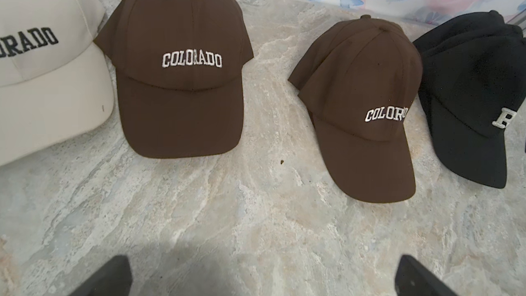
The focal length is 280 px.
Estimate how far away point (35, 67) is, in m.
0.30
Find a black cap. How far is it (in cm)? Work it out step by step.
Position in the image: (480, 60)
Opposite edges: (444, 164), (491, 11)
Span in pixels = √((491 − 444)² + (164 − 11)²) = 160 px
Actual span ≈ 28.2 cm
Depth = focal length × actual span / span in pixels = 280 × 28.2 / 160 = 49.4 cm
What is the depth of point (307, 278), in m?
0.33
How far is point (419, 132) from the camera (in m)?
0.49
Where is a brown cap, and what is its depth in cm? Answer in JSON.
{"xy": [174, 41], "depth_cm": 32.5}
